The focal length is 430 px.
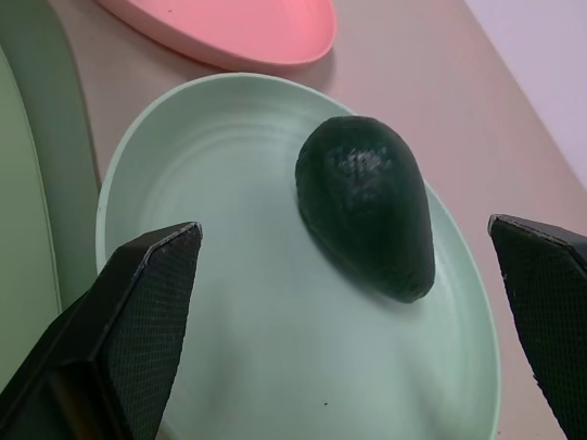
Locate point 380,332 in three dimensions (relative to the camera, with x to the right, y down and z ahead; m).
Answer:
(0.039, 0.051, 0.192)

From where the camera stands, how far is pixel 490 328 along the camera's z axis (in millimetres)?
213

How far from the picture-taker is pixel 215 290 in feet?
0.51

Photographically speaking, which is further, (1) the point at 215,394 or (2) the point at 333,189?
(2) the point at 333,189

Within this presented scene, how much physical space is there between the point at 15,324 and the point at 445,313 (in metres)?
0.18

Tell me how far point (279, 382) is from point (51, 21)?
0.17 m

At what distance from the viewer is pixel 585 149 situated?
0.50 metres

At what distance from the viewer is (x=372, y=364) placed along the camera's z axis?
0.594ft

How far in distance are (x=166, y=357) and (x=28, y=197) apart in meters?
0.09

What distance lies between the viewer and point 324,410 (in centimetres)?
15.8

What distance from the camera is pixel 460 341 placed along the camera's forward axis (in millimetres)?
211

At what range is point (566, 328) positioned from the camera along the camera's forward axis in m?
0.07

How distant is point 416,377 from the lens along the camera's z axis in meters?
0.19

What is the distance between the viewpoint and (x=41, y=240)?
0.13 meters

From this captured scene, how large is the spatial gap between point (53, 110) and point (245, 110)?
0.272 feet

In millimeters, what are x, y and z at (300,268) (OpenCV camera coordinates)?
(3, 21, 185)

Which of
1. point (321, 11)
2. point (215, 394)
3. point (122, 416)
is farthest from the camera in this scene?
point (321, 11)

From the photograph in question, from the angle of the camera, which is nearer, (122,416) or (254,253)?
(122,416)

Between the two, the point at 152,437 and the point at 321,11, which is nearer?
the point at 152,437

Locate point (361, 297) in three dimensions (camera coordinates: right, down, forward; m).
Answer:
(0.031, 0.035, 0.197)

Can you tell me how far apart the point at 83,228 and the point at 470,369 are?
177mm

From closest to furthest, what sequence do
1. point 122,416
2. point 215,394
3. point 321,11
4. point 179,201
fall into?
point 122,416 → point 215,394 → point 179,201 → point 321,11

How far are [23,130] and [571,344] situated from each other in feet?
0.55
